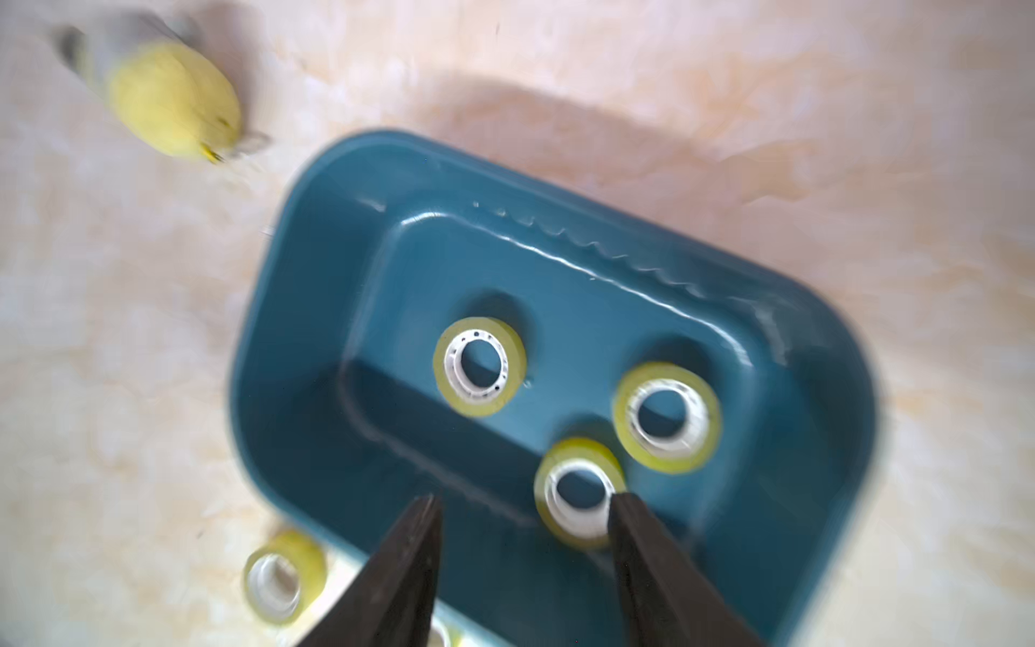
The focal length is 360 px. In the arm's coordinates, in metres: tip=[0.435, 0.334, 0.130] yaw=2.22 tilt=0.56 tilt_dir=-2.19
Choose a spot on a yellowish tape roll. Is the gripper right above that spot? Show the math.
Yellowish tape roll: pixel (674, 454)
Going straight down, the gripper lands at: (555, 431)
Error right in the picture ≈ 0.059 m
Error up in the picture ≈ -0.005 m
Picture right, in the arm's axes = (cos(yaw), sin(yaw)) = (cos(2.22), sin(2.22)) = (-0.605, 0.797)
Picture up, in the arm's axes = (-sin(yaw), cos(yaw)) = (-0.797, -0.605)
Move = error right × picture right + error up × picture up = 0.059 × (-0.605, 0.797) + (-0.005) × (-0.797, -0.605) = (-0.032, 0.050) m
Goal = tip + move = (0.435, 0.334) + (-0.032, 0.050) = (0.403, 0.384) m
Length of the move = √((-0.032)² + 0.050²) = 0.059 m
Lined up (within 0.02 m)? 0.059 ≥ 0.02, so no
